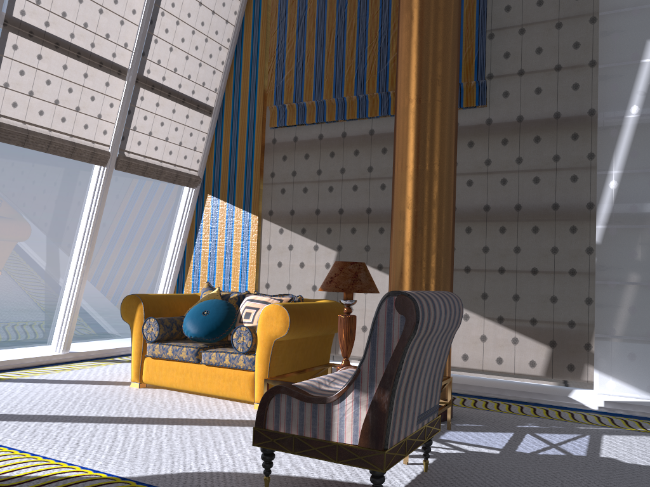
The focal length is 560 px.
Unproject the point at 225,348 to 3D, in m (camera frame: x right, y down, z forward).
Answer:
(-0.93, 0.83, 4.69)

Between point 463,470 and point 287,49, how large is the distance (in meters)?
5.39

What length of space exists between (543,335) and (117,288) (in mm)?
27902

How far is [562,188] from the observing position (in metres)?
5.46

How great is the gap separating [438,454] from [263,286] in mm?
3976

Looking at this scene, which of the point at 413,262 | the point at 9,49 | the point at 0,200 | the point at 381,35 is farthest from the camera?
the point at 0,200

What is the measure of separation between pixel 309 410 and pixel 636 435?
2.72 m

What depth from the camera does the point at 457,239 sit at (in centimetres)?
589

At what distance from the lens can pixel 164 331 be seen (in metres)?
4.86

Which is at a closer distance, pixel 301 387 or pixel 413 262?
pixel 301 387

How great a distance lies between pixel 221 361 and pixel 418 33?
298 cm

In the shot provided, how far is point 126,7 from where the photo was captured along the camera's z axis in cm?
585

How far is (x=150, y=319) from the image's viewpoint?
488 centimetres

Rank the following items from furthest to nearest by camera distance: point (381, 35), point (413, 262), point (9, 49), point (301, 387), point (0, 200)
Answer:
1. point (0, 200)
2. point (381, 35)
3. point (9, 49)
4. point (413, 262)
5. point (301, 387)

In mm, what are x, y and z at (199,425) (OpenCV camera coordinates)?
(-925, 1184, 3791)

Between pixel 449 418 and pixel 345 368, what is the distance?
3.68ft

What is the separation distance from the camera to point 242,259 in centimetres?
707

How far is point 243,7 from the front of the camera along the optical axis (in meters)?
7.27

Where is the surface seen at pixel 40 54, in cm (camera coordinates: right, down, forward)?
(-274, -180, 520)

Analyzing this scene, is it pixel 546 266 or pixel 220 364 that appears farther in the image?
pixel 546 266

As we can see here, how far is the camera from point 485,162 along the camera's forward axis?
19.1 feet

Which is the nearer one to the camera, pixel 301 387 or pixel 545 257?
pixel 301 387

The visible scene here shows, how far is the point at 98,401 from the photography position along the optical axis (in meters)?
4.36
